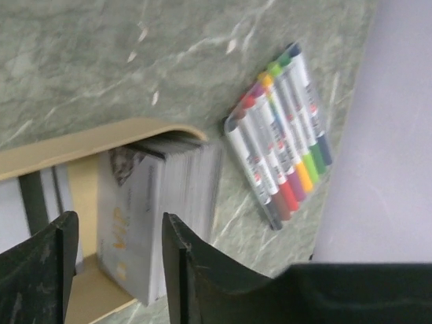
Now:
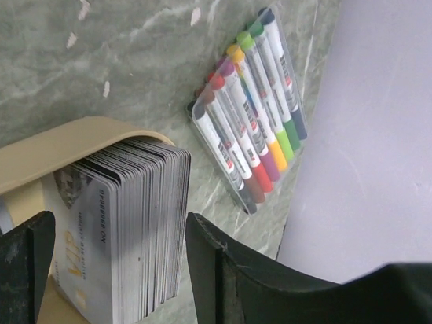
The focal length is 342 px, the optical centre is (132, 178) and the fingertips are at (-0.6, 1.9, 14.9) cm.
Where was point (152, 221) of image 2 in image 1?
[189, 201]
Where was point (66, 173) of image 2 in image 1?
[121, 155]
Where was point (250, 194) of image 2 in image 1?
[277, 210]
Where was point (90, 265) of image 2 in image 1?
[133, 237]
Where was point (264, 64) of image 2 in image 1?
[290, 91]
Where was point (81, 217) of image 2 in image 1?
[130, 193]
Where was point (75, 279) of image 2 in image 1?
[117, 252]
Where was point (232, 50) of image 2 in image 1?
[261, 76]
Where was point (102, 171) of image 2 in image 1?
[152, 151]
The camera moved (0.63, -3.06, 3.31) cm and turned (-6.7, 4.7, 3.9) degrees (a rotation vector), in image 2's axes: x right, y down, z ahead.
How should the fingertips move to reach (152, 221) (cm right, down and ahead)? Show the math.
In image 1: (189, 201)
Lens distortion: small
Corrected for the turn = (189, 201) rotated by (6.7, -4.7, -3.9) degrees = (161, 158)
Parallax in y = 158 - 221 = -63 px
Pixels from centre = 158 - 178 = -20 px
Depth = (focal length · move down - pixels from centre · move ahead) / parallax = (342 · (-3.06) - (-20) · 3.31) / (-63) = (-1046.52 - (-66.2)) / (-63) = -980.32 / (-63) = 15.6 cm
Right of the camera = (x - centre x) · depth / focal length = (152 - 132) · 15.6 / 342 = 0.9 cm
Down from the camera = (y - centre y) · depth / focal length = (221 - 178) · 15.6 / 342 = 2.0 cm
Offset = (right, down, depth) - fingertips = (0.9, 2.0, 15.6) - (-0.6, 1.9, 14.9) = (1.5, 0.1, 0.7) cm
Would closing now pinch that exact spot? yes
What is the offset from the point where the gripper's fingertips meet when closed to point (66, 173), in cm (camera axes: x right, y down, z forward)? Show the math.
In image 1: (121, 155)
Lens distortion: small
Corrected for the turn = (121, 155) rotated by (6.7, -4.7, -3.9) degrees = (89, 116)
Parallax in y = 116 - 173 = -57 px
Pixels from centre = 116 - 178 = -62 px
Depth = (focal length · move down - pixels from centre · move ahead) / parallax = (342 · (-3.06) - (-62) · 3.31) / (-57) = (-1046.52 - (-205.22)) / (-57) = -841.3 / (-57) = 14.8 cm
Right of the camera = (x - centre x) · depth / focal length = (66 - 132) · 14.8 / 342 = -2.9 cm
Down from the camera = (y - centre y) · depth / focal length = (173 - 178) · 14.8 / 342 = -0.2 cm
Offset = (right, down, depth) - fingertips = (-2.9, -0.2, 14.8) - (-0.6, 1.9, 14.9) = (-2.3, -2.1, -0.1) cm
Would closing now pinch that exact spot? no
